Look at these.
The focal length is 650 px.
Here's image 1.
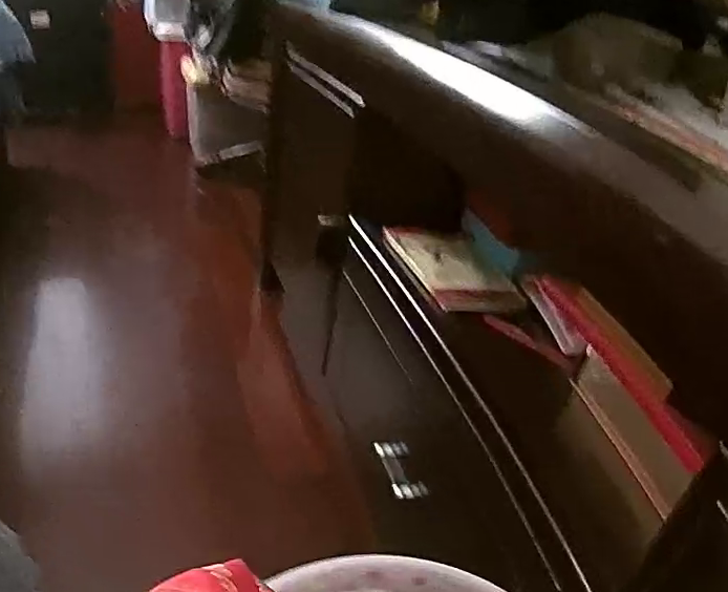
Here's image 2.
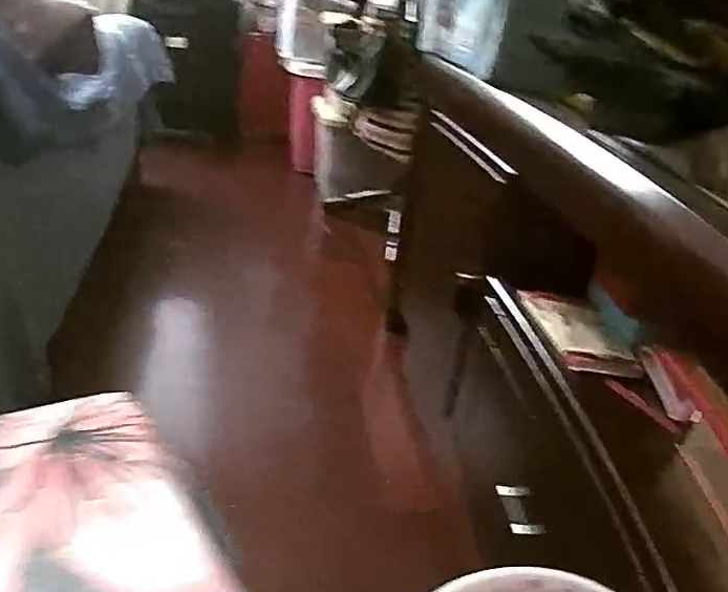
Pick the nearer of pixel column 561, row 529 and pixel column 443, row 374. pixel column 561, row 529
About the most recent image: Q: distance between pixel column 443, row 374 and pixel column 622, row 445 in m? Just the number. 0.49
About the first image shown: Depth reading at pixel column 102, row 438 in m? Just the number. 0.95
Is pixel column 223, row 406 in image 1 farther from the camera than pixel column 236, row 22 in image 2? No.
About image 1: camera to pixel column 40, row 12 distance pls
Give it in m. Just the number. 2.09
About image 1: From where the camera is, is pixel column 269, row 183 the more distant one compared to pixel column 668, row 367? Yes.
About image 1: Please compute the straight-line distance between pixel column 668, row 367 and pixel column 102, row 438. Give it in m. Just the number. 0.87
